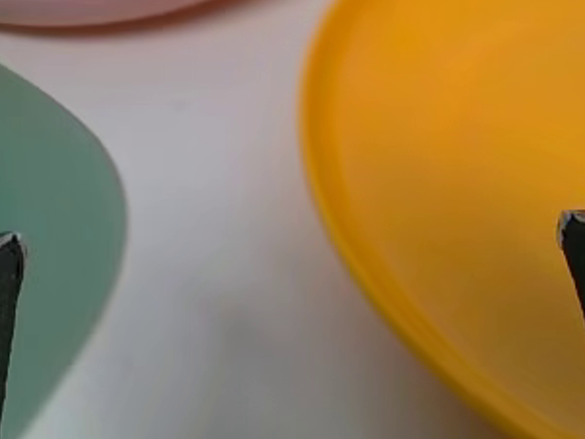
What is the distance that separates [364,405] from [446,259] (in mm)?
38

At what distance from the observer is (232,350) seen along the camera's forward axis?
0.164m

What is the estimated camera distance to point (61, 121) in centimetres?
20.3

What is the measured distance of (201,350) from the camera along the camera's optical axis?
16.4 cm

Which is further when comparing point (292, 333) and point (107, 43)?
point (107, 43)

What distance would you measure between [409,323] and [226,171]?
2.51 inches

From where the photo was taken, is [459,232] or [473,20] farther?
[473,20]

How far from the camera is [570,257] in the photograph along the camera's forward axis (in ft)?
0.341

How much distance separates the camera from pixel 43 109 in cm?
20.6

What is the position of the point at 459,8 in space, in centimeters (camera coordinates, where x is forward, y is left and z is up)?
(22.4, -4.7, 6.0)

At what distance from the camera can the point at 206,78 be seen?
0.216m

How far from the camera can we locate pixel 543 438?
0.142 meters

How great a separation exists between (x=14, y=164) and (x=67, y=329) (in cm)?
5.3

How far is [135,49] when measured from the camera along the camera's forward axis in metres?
0.223

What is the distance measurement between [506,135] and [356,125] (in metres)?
0.038

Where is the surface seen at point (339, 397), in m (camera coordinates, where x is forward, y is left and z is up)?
(0.159, -0.009, -0.036)
